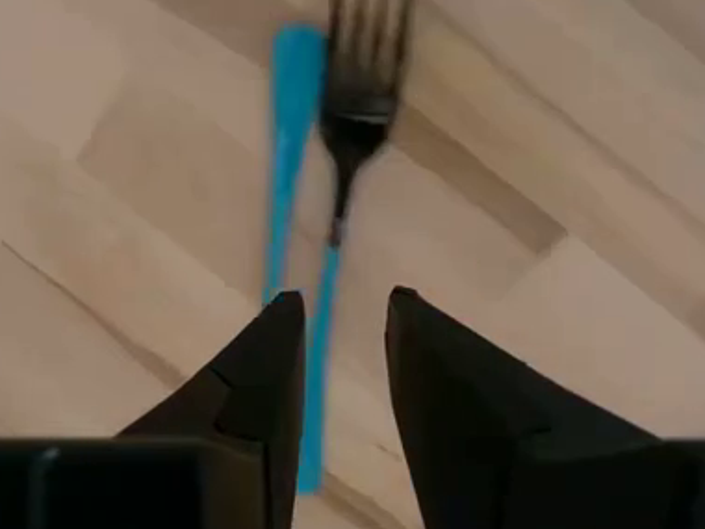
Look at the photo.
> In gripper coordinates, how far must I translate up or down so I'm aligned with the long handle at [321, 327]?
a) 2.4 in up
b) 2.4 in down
b) 2.4 in down
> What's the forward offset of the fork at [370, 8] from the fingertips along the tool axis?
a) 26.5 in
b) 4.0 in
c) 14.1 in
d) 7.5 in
b) 4.0 in
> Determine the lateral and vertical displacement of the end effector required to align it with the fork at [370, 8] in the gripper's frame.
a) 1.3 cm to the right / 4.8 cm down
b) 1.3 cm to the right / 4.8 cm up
b) 1.3 cm to the right / 4.8 cm up
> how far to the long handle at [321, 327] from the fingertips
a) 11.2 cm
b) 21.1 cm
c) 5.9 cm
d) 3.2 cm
a) 11.2 cm
